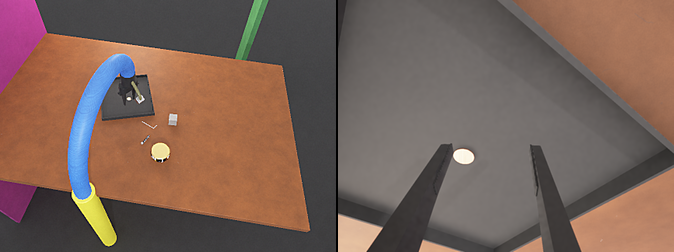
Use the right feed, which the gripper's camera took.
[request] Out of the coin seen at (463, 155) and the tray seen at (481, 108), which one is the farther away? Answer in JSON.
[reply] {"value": "coin"}
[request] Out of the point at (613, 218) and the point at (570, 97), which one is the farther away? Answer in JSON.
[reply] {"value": "point at (613, 218)"}
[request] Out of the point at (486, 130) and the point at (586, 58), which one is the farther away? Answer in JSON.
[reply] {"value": "point at (486, 130)"}
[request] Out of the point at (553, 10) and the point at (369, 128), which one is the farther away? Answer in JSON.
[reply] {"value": "point at (369, 128)"}
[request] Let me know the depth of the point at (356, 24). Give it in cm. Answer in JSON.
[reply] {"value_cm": 11}
